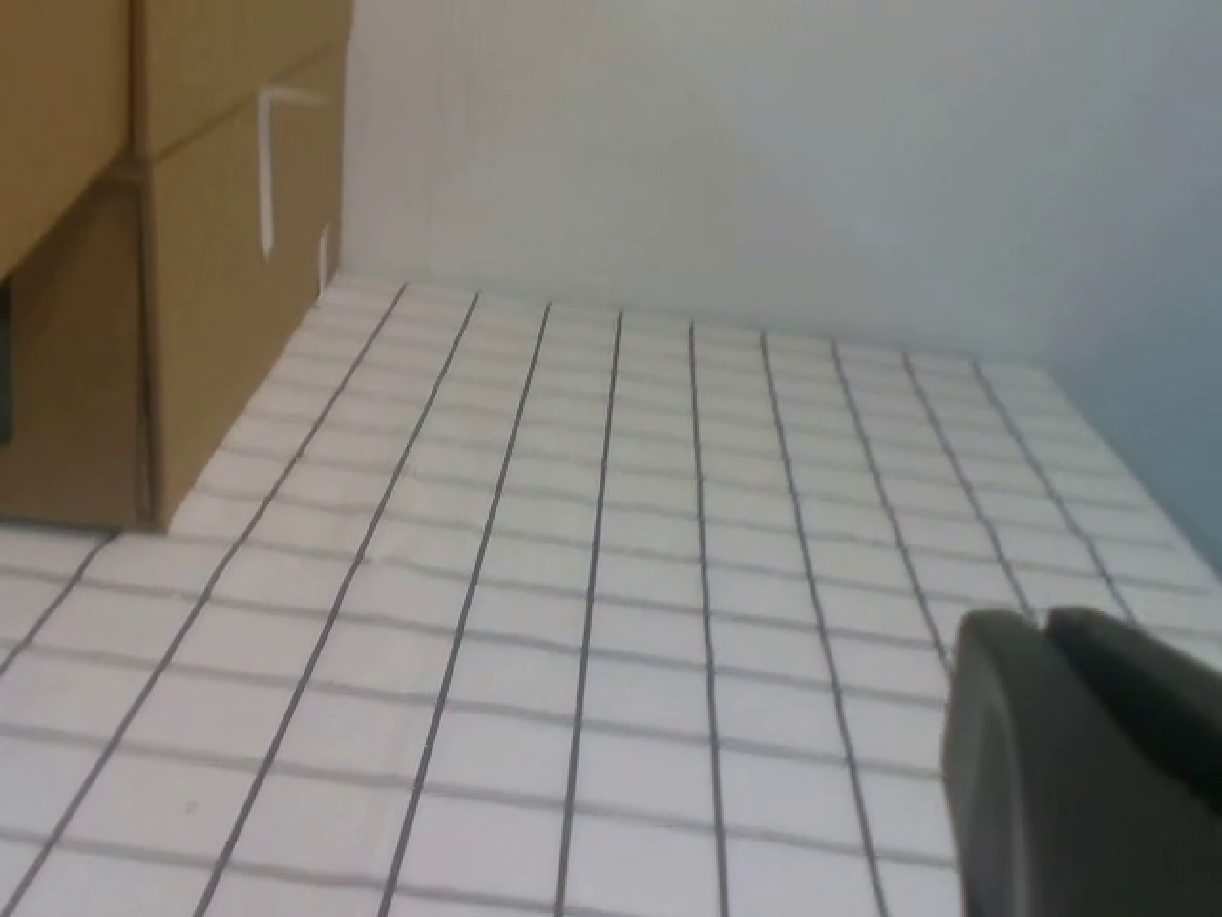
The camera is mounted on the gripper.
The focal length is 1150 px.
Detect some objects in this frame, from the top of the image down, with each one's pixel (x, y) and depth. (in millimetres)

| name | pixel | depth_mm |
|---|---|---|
| brown cardboard box | [197, 62] | 434 |
| brown cardboard box | [63, 63] | 338 |
| brown cardboard box | [149, 318] | 429 |

